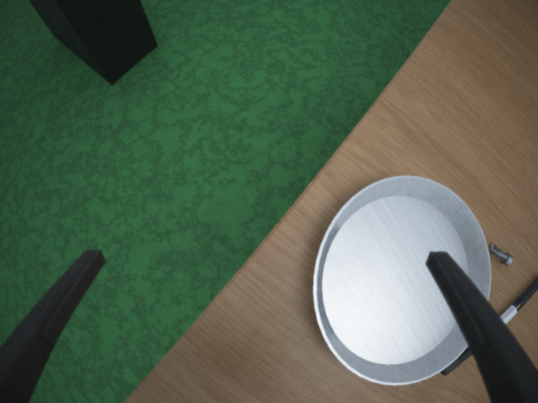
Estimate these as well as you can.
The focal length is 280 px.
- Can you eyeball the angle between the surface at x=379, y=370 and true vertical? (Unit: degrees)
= 25
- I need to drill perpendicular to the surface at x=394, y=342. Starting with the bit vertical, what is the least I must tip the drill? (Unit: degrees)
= 0
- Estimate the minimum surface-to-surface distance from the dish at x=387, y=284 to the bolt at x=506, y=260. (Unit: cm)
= 2
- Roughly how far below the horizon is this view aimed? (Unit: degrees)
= 76
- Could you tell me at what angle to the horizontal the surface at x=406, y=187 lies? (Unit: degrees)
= 65
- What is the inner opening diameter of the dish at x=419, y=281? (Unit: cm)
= 12
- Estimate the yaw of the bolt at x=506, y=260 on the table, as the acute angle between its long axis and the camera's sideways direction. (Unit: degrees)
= 31
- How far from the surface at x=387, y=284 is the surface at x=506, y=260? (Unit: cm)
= 10
